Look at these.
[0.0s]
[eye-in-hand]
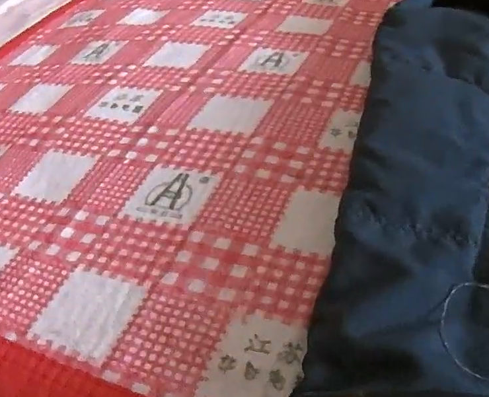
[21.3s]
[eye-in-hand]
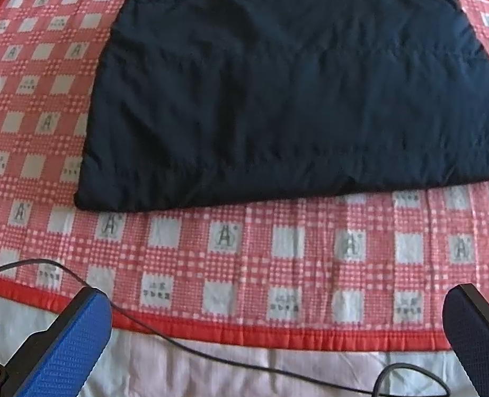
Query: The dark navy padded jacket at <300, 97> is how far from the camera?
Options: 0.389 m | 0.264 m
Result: 0.389 m
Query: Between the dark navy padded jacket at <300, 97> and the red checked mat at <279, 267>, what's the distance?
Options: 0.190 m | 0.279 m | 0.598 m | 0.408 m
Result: 0.190 m
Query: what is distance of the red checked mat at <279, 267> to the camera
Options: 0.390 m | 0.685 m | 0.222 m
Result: 0.390 m
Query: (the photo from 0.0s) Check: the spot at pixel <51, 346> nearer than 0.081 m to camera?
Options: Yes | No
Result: No
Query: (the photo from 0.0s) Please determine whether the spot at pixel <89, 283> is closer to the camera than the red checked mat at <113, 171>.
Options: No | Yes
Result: Yes
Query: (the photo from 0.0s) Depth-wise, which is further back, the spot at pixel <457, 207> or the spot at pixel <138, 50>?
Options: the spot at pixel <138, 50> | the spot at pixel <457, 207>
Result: the spot at pixel <138, 50>
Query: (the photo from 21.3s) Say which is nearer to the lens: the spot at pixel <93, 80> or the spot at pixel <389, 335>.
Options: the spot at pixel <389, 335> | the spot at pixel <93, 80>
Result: the spot at pixel <389, 335>
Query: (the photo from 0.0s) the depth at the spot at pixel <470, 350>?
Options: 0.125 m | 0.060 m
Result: 0.125 m
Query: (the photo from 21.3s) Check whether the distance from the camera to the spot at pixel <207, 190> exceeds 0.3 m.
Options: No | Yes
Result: Yes
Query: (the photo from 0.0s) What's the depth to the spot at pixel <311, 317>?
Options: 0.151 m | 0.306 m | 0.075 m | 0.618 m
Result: 0.151 m
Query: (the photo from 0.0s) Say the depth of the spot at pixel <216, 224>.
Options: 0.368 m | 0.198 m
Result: 0.198 m
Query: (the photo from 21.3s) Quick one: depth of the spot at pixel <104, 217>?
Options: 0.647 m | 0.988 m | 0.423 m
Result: 0.423 m
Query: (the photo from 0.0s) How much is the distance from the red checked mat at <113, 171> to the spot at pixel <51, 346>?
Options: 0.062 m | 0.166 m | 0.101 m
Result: 0.101 m
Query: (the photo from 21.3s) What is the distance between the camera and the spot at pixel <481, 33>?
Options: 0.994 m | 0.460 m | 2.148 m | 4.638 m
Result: 0.460 m
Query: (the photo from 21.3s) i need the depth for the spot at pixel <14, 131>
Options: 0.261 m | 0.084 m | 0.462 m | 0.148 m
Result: 0.462 m
